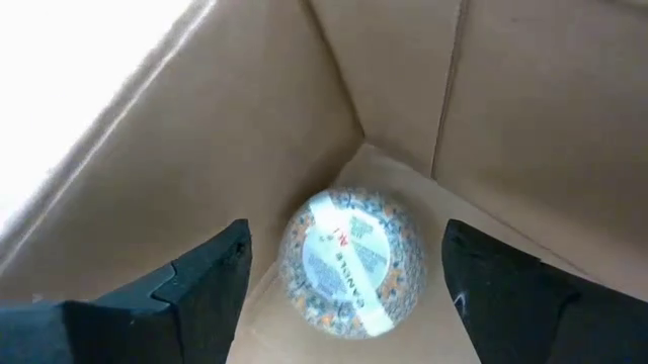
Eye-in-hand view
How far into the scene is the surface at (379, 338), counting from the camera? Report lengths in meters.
0.155 m
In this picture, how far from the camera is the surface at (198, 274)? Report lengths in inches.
2.6 in
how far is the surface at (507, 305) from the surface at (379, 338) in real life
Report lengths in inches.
3.8 in
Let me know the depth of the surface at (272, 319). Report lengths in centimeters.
17.0 cm
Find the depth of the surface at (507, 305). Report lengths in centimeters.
7.1 cm
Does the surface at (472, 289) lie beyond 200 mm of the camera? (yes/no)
No
